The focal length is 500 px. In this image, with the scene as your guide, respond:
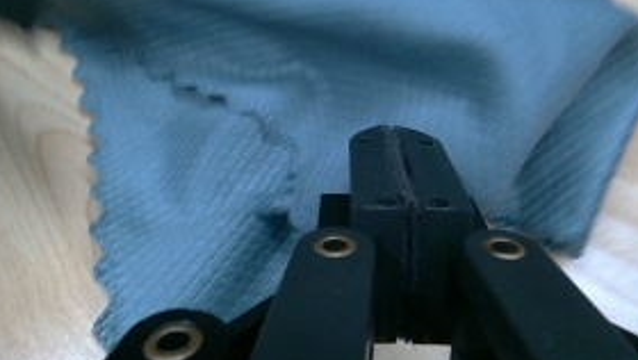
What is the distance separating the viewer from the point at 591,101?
0.115 metres

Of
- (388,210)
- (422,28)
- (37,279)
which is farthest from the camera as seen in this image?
(37,279)

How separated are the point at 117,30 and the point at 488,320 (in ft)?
0.460

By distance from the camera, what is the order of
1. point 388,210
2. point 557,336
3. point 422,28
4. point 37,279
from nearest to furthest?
1. point 557,336
2. point 388,210
3. point 422,28
4. point 37,279

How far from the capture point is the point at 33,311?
5.36 inches

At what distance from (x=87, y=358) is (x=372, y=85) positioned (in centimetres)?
9.8

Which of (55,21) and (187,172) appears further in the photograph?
(55,21)

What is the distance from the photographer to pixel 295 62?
12.7 cm

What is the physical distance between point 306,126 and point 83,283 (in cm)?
7.3

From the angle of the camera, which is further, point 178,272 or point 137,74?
point 137,74

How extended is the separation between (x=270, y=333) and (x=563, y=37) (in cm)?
7.6

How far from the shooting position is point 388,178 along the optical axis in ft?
0.276

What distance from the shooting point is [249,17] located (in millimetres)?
117

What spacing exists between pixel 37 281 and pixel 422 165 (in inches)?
4.39

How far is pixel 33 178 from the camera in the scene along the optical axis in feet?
0.503

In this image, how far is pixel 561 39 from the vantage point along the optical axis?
3.52 inches

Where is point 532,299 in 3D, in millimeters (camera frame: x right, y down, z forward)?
(26, 15, 60)

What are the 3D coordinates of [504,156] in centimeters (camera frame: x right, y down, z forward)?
(3.6, -0.5, 9.3)

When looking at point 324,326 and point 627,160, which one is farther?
point 627,160

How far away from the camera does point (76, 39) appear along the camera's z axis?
0.560 ft

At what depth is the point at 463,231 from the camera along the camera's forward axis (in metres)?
0.075

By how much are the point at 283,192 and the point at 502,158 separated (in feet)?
0.177

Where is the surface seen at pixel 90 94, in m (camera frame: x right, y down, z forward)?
(-0.074, -0.028, 0.165)
